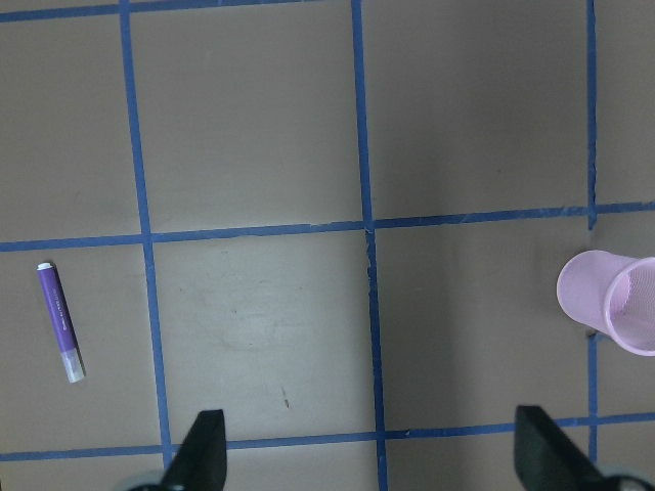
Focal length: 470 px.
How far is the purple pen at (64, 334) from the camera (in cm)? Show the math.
Actual size ≈ 13.4 cm
Opposite edges: (44, 263), (78, 380)
Apparent size = sqrt((78 - 44)^2 + (380 - 263)^2) = 122 px
Distance = focal length * actual size / apparent size = 470 * 13.4 / 122 = 51.6 cm
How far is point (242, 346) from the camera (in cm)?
52.5
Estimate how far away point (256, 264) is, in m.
0.516
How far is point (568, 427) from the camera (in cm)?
53.6
